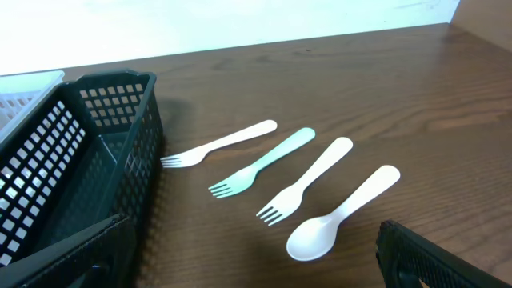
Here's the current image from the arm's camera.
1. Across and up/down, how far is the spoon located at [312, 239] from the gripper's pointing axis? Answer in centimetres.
In the tool frame, pointing the fingers straight at the spoon located at [312, 239] calls for a shift of 5.3 centimeters right and 10.8 centimeters down.
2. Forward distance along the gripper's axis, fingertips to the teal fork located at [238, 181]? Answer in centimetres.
About 17.9 centimeters.
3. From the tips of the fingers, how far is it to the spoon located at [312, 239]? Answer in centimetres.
16.1 centimeters away.
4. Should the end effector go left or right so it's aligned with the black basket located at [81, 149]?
My answer: left.
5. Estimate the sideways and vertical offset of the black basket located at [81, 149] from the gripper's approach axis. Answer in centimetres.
The gripper should go 22.8 centimeters left and 7.7 centimeters down.
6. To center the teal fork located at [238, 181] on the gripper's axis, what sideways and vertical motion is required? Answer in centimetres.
In the gripper's own frame, pointing the fingers straight at the teal fork located at [238, 181] calls for a shift of 1.8 centimeters left and 9.1 centimeters down.
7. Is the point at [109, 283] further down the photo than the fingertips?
Yes.
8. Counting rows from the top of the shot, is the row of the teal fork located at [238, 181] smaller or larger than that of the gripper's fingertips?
The row number is smaller for the teal fork located at [238, 181].
